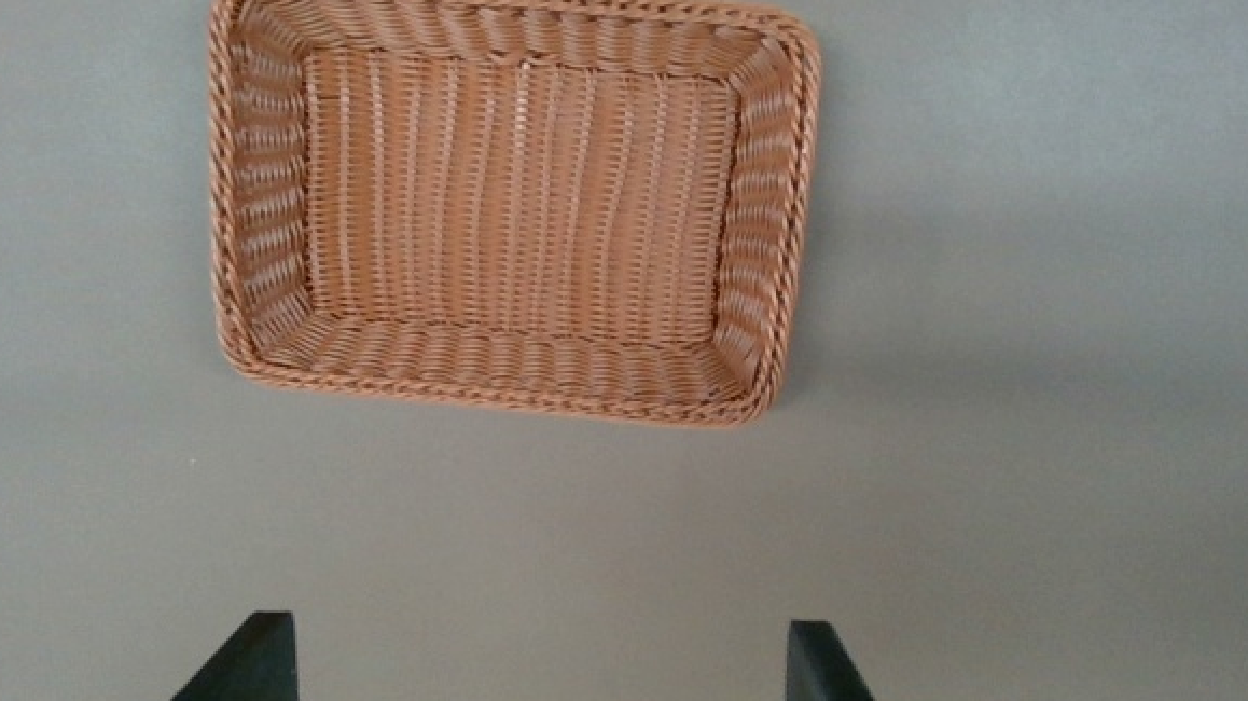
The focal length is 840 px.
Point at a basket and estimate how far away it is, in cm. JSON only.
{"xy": [518, 195], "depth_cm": 54.0}
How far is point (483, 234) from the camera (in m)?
0.547
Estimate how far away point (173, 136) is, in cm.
54.0
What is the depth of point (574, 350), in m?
0.553
